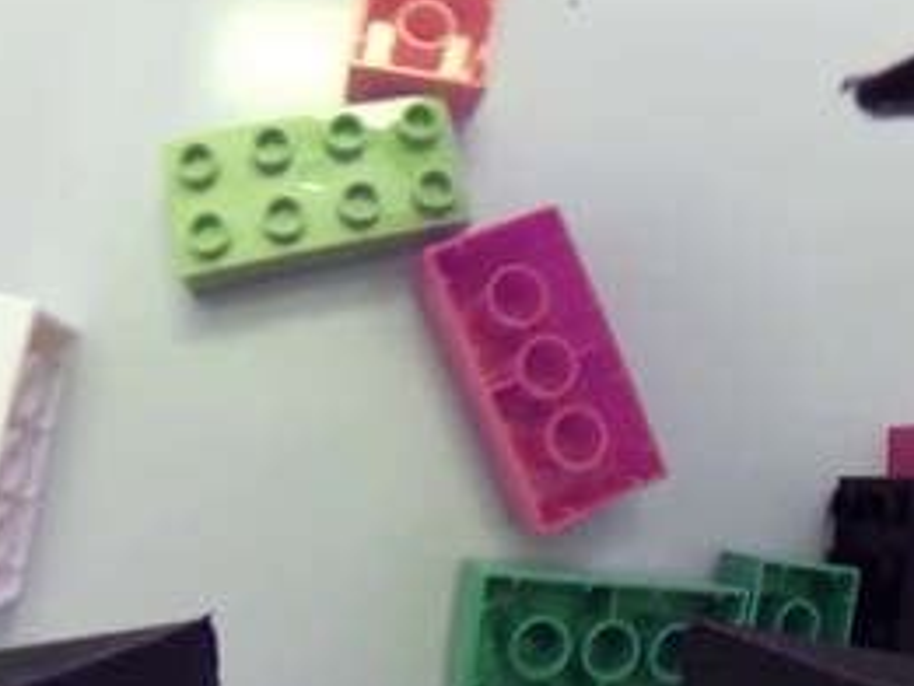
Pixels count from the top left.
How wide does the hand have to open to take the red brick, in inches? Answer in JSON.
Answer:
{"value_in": 1.4}
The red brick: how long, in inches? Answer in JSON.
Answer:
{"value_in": 2.5}
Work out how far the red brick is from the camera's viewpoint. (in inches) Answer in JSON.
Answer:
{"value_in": 6.6}
